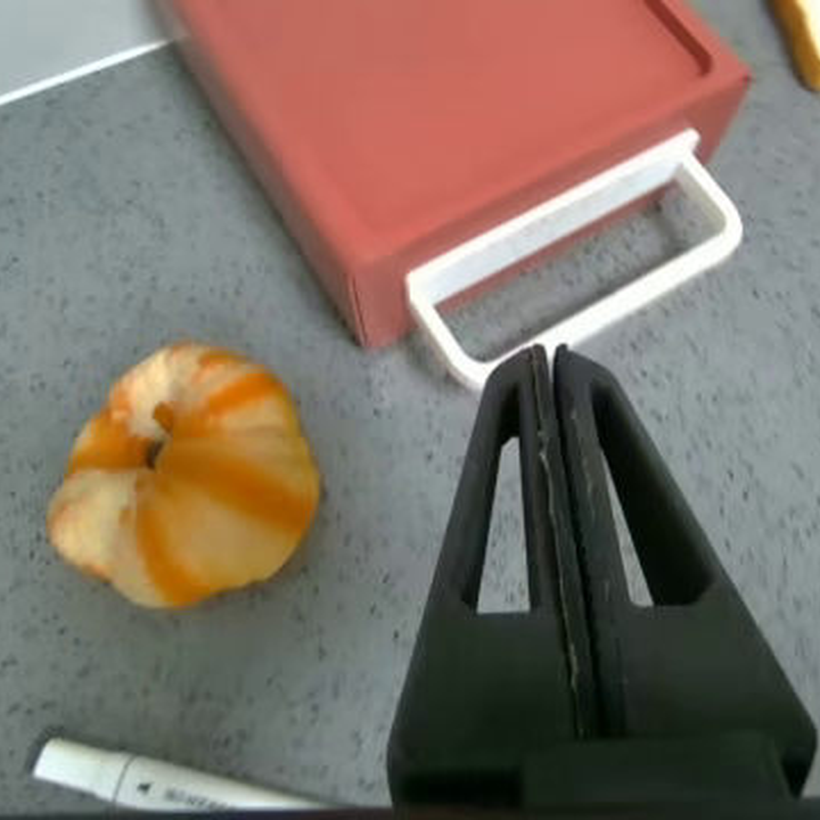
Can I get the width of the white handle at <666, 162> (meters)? 0.058 m wide.
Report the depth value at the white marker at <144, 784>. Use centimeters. I'd say 26.3 cm.
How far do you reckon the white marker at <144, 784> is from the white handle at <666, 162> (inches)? Just about 12.8 in.
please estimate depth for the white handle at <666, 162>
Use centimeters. 32.9 cm or so.
